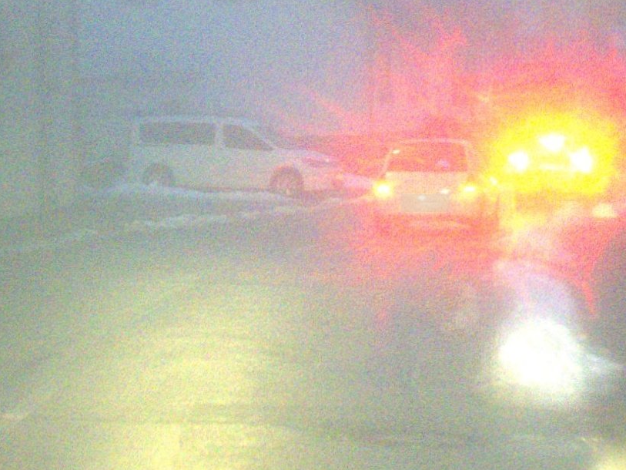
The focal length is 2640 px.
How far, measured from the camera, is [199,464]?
38.1 feet

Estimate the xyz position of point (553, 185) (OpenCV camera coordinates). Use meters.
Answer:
(4.84, -0.99, 53.47)

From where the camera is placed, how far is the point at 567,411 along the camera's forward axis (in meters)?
14.4

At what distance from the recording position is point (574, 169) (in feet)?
175

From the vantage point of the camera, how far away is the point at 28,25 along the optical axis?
4039cm

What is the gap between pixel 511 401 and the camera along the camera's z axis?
1462 centimetres

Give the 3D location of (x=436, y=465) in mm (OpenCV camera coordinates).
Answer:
(559, 1036, 12042)

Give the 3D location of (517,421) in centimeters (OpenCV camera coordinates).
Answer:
(106, 96, 1384)

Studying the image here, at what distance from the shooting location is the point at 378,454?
1250cm

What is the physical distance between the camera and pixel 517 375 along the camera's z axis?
15.0 meters

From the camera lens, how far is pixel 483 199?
37809 millimetres

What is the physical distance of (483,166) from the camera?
37.8 m

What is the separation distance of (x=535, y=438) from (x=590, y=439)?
31cm
